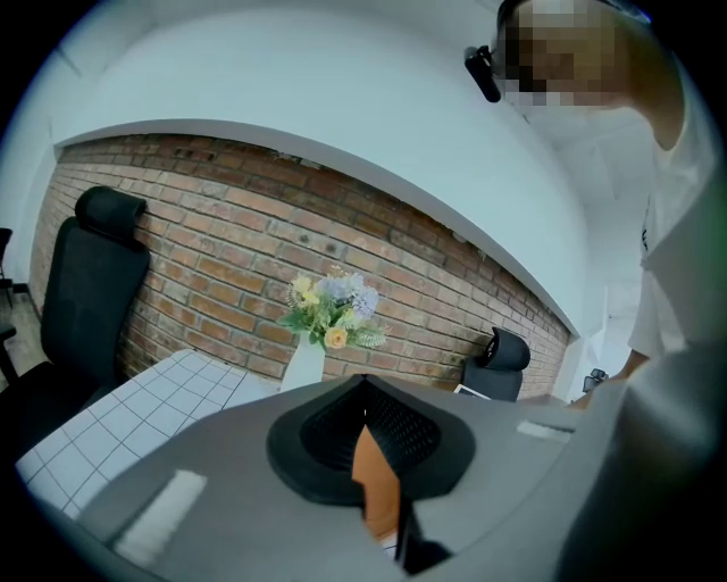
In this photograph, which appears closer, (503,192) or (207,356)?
(207,356)

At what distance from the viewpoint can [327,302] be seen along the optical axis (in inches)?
12.26

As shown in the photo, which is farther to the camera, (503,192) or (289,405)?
(503,192)

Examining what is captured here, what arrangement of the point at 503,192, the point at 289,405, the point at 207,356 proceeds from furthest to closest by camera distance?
the point at 503,192
the point at 207,356
the point at 289,405

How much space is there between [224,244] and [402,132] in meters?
0.63

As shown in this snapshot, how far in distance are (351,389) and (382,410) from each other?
0.070 feet

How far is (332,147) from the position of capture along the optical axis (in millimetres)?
358

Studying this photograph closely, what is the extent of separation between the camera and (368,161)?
1.254 feet

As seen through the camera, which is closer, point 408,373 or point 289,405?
point 289,405

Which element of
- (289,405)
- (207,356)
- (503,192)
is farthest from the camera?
(503,192)

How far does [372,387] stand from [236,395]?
17.98 inches

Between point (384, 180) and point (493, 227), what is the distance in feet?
1.35

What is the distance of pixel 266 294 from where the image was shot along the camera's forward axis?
46.0 cm

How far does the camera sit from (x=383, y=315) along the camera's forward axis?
0.55 metres

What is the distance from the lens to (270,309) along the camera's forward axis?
463 millimetres

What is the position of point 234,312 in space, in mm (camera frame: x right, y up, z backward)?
(-378, -65, -437)

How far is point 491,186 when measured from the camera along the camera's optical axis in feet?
1.62

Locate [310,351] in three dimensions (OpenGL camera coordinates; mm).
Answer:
(-112, -134, -351)

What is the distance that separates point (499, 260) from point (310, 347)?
2.570 ft

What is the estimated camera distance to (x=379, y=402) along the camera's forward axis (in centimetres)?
8.7

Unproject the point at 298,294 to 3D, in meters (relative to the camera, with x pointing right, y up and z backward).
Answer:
(-0.125, -0.010, -0.323)

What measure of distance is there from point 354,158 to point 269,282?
414 millimetres

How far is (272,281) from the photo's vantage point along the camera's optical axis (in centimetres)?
46.3
